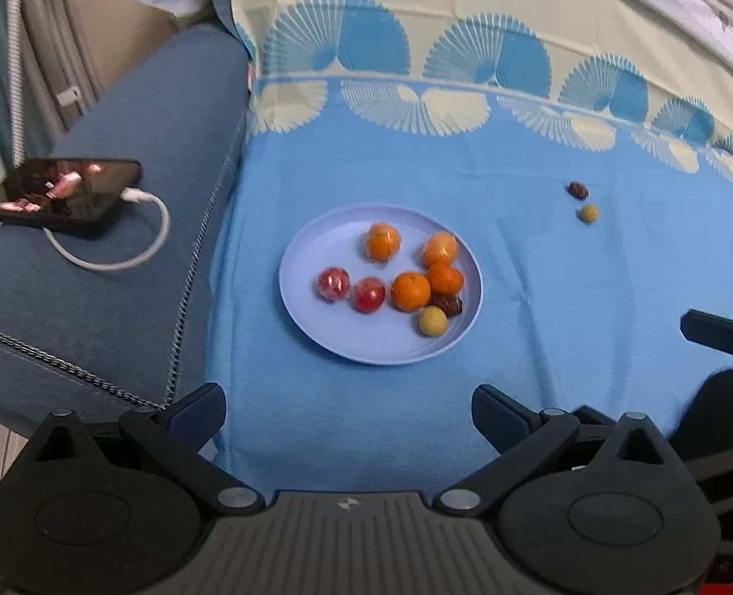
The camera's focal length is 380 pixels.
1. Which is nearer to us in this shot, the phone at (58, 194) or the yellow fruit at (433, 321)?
the phone
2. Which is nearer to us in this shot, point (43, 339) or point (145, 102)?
point (43, 339)
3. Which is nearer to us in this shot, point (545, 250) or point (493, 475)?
point (493, 475)
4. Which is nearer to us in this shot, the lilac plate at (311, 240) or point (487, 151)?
the lilac plate at (311, 240)
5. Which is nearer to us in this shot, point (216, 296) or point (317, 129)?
point (216, 296)
